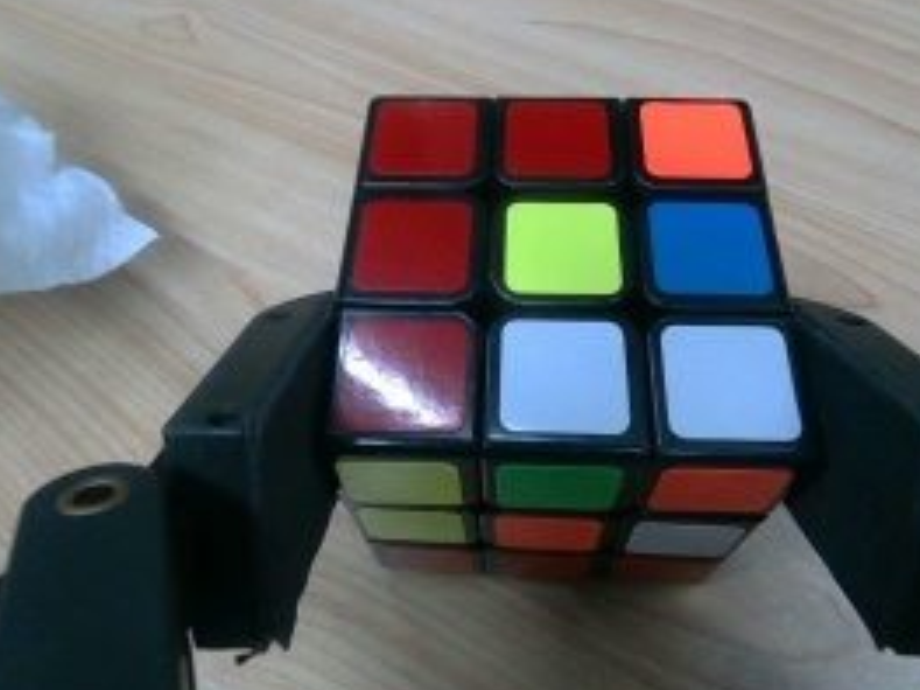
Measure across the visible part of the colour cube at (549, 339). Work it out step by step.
Physical size ~ 4.7 cm
Edge pixels: (341, 339), (792, 339)
Size in the image = 792 - 341 = 451 px
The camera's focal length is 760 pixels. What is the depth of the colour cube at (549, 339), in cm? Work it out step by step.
Depth = focal length * physical size / size in the image = 760 * 4.7 / 451 = 7.9 cm
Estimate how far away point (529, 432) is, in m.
0.074
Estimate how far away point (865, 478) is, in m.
0.071
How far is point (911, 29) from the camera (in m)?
0.192
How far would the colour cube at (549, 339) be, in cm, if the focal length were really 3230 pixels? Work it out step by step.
Depth = focal length * physical size / size in the image = 3230 * 4.7 / 451 = 33.7 cm
